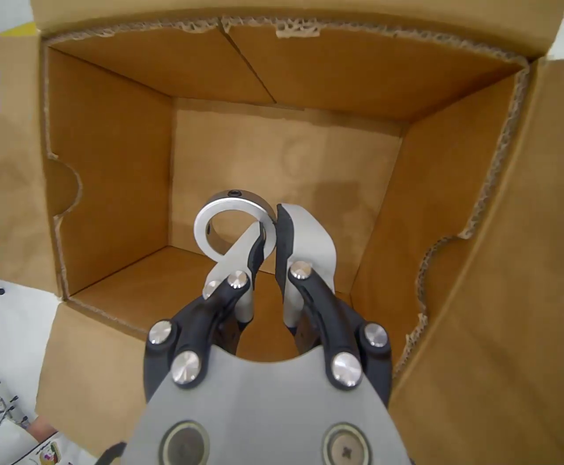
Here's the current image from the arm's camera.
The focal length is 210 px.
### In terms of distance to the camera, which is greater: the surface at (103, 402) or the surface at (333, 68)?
the surface at (103, 402)

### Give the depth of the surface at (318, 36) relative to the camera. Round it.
4 inches

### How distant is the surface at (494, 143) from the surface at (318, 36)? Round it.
4 inches

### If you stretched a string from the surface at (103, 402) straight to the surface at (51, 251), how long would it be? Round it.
6 inches

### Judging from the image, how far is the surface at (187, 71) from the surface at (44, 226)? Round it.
7 inches

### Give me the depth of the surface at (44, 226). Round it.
7 inches

